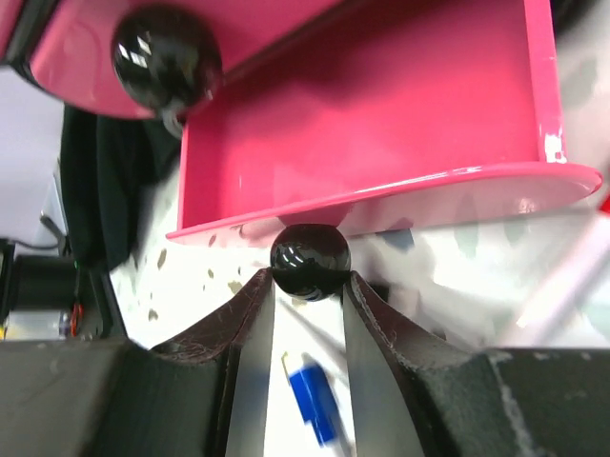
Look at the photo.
**If arms enter from the left and right edges of the photo and the nearer arm always does the grasp, should the right arm take the black cloth at pixel [111, 157]?**
No

**Relative to the pink organizer at pixel [405, 114], is the camera's pointing error a rightward one?**
No

**Using clock directions with 12 straight ahead, is the black cloth at pixel [111, 157] nearer 9 o'clock or 3 o'clock for someone behind the camera facing the same way?**
9 o'clock

